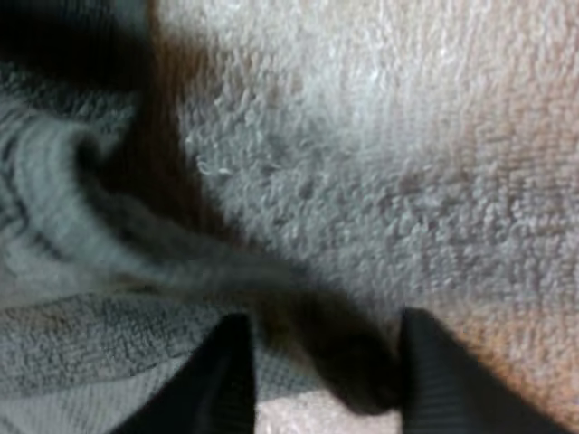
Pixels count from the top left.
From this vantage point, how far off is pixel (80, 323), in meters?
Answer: 0.150 m
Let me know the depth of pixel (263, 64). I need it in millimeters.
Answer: 115 mm
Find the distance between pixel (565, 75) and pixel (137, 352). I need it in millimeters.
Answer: 122 mm
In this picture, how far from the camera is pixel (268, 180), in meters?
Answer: 0.129 m
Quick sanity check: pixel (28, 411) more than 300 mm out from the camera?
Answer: No
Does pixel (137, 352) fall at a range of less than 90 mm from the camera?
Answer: No
